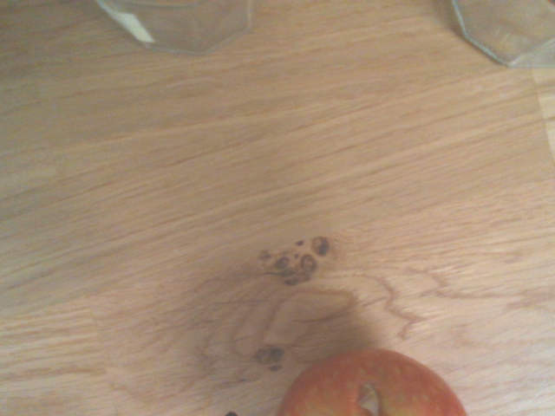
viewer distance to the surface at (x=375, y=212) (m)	0.240
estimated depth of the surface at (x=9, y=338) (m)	0.227
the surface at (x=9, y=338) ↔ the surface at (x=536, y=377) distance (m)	0.236
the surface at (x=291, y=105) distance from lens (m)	0.239
